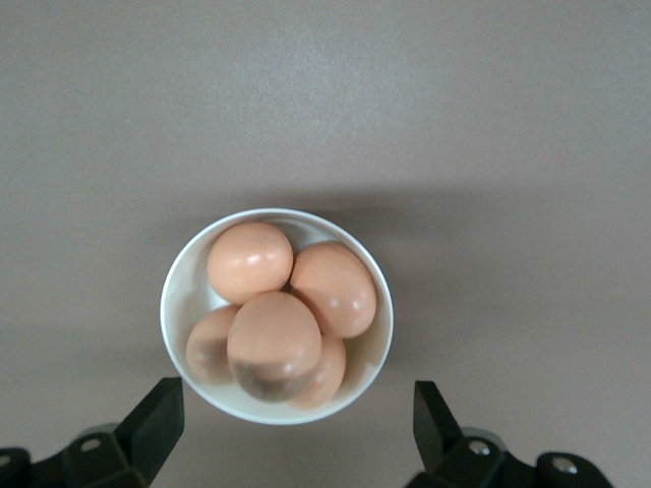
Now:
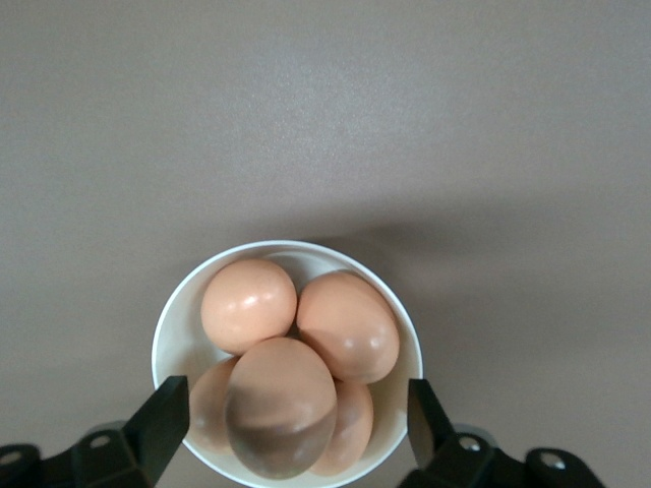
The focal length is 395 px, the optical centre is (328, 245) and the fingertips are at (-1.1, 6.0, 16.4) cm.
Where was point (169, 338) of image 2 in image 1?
[177, 283]
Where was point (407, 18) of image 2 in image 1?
[418, 27]
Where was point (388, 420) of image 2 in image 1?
[357, 370]
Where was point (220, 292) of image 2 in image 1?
[226, 248]
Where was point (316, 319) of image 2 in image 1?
[309, 280]
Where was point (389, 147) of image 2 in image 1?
[386, 139]
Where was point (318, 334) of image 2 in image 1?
[310, 293]
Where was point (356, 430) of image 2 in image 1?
[330, 375]
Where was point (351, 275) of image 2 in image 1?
[341, 246]
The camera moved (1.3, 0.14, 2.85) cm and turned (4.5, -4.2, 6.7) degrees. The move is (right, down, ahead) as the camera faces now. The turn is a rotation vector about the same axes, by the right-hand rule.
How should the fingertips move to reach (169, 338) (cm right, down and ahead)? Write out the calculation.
Same point in image 1: (177, 283)
Lens distortion: small
With the camera's turn undone = (177, 283) rotated by (-4.5, 4.2, -6.7) degrees = (215, 329)
Shift in x = 215 − 169 = 46 px
Pixels from centre = 215 − 328 = -113 px
Depth = (focal length × move right − pixels from centre × move ahead) / shift = (395 × 1.3 − (-113) × 2.85) / 46 = (513.5 − (-322.05)) / 46 = 835.55 / 46 = 18.2 cm
Right of the camera = (x − centre x) × depth / focal length = (169 − 328) × 18.2 / 395 = -7.3 cm
Down from the camera = (y − centre y) × depth / focal length = (338 − 245) × 18.2 / 395 = 4.3 cm
From the fingertips = (right, down, depth) − fingertips = (-7.3, 4.3, 18.2) − (-1.1, 6.0, 16.4) = (-6.2, -1.7, 1.8) cm
Between the fingers? no
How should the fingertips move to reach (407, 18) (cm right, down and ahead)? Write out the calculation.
Same point in image 1: (418, 27)
Lens distortion: small
With the camera's turn undone = (418, 27) rotated by (-4.5, 4.2, -6.7) degrees = (421, 52)
Shift in y = 52 − 18 = 34 px
Pixels from centre = 52 − 245 = -193 px
Depth = (focal length × move down − pixels from centre × move ahead) / shift = (395 × 0.14 − (-193) × 2.85) / 34 = (55.3 − (-550.05)) / 34 = 605.35 / 34 = 17.8 cm
Right of the camera = (x − centre x) × depth / focal length = (407 − 328) × 17.8 / 395 = 3.6 cm
Down from the camera = (y − centre y) × depth / focal length = (18 − 245) × 17.8 / 395 = -10.2 cm
From the fingertips = (right, down, depth) − fingertips = (3.6, -10.2, 17.8) − (-1.1, 6.0, 16.4) = (4.7, -16.2, 1.4) cm
Between the fingers? no
